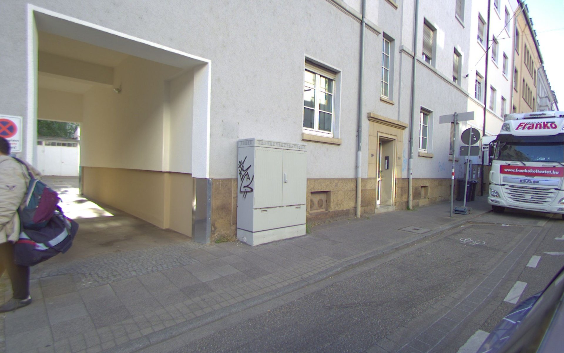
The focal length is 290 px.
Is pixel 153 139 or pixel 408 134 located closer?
pixel 153 139

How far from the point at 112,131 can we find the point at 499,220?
12.1 meters

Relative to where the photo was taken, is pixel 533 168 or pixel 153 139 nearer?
pixel 153 139

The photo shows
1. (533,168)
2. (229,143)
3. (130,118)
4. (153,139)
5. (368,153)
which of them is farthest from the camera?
(533,168)

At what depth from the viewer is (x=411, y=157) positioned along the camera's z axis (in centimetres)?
1071

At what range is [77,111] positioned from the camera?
12.3 meters

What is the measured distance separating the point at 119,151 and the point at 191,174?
4353 millimetres

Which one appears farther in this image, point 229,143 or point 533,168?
point 533,168

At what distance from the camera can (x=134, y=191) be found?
7.80 metres

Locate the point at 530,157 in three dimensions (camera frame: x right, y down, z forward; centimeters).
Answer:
(877, -51, 1012)

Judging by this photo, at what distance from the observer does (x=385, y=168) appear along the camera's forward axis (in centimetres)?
1024

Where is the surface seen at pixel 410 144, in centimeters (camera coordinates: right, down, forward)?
(486, -103, 1074)

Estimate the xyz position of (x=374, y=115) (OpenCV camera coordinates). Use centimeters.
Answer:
(288, -165, 874)

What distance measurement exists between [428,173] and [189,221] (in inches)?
384

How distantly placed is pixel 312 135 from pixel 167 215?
12.2ft

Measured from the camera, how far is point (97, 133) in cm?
1049

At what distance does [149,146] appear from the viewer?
6788 mm

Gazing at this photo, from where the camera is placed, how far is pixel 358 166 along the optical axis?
27.3ft

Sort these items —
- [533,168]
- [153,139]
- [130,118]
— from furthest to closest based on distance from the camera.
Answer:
[533,168] → [130,118] → [153,139]

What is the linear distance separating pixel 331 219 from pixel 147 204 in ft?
15.1

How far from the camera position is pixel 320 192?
7452 mm

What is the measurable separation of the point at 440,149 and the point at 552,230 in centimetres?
583

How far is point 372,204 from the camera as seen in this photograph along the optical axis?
354 inches
